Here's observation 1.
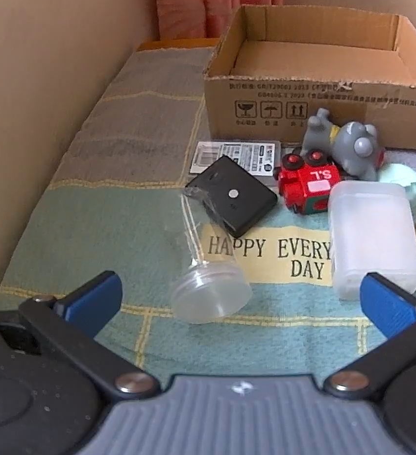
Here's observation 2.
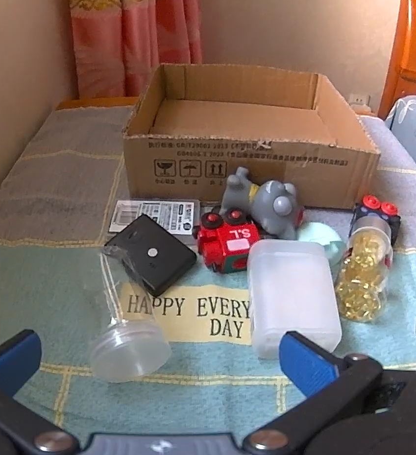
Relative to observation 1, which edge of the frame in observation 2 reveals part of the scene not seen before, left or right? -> right
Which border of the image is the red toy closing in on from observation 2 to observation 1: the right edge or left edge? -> right edge
